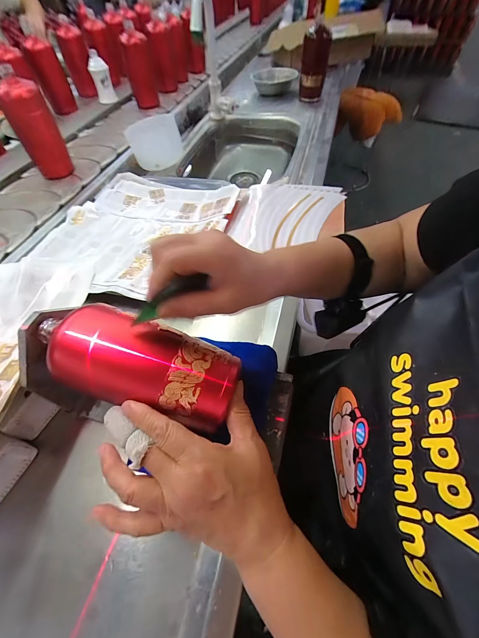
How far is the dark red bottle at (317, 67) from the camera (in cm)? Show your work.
Edges: (320, 22), (307, 102)
Real size ≈ 27.2 cm
Size in the image = sqrt((320 - 307)^2 + (102 - 22)^2) = 81 px
Focal length ≈ 270 px
Depth = focal length * real size / size in the image = 270 * 27.2 / 81 = 90.7 cm
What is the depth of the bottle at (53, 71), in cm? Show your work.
Edges: (30, 36), (70, 114)
Real size ≈ 28.3 cm
Size in the image = sqrt((70 - 30)^2 + (114 - 36)^2) = 88 px
Depth = focal length * real size / size in the image = 270 * 28.3 / 88 = 86.8 cm
